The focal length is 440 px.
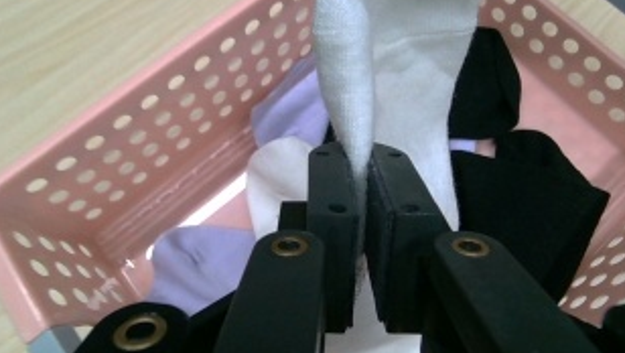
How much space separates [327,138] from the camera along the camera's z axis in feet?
0.833

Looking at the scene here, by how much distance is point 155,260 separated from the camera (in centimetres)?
23.4

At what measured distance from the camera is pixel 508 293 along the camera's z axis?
63mm

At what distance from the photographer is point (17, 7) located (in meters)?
0.310

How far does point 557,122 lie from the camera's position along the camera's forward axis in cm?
26.6

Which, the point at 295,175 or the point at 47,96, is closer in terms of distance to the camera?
the point at 295,175

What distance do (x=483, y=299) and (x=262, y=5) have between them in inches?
7.21

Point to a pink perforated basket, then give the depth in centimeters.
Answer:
(98,151), 20.4 centimeters

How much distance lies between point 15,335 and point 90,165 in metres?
0.116

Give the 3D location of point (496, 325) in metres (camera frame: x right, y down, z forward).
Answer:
(0.024, 0.020, 0.057)

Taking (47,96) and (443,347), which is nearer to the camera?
(443,347)

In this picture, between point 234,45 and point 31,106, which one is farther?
point 31,106

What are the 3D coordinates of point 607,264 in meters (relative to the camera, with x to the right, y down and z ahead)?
(0.145, 0.043, 0.211)

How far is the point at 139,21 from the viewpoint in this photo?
30.3 cm

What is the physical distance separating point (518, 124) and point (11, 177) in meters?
0.266

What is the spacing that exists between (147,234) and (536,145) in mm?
232

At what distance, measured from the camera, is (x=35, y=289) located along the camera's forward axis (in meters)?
0.171

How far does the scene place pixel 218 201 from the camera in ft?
0.849

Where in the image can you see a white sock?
(392,49)
